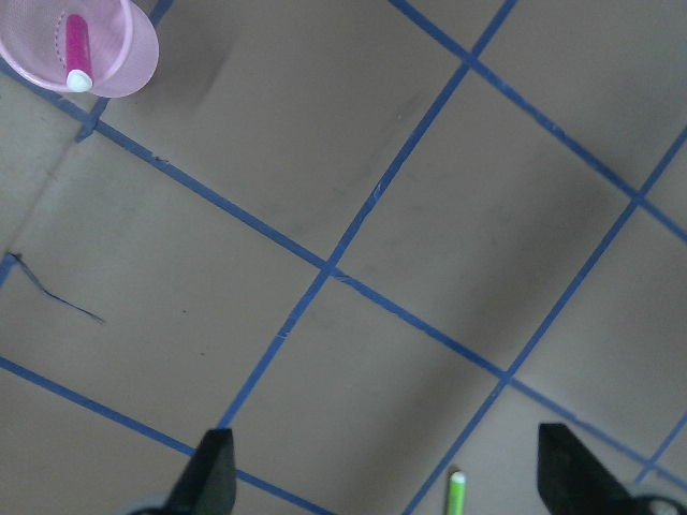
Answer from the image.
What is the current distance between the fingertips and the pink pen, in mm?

My estimate: 297mm.

